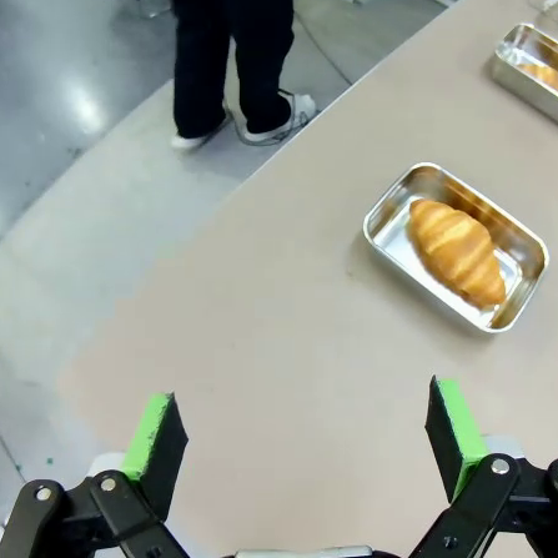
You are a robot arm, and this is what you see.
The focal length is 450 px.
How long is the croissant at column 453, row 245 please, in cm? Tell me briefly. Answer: The estimate for the length of the croissant at column 453, row 245 is 14.7cm.
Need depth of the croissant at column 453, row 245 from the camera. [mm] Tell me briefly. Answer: Measured from the camera, the croissant at column 453, row 245 is 456mm away.
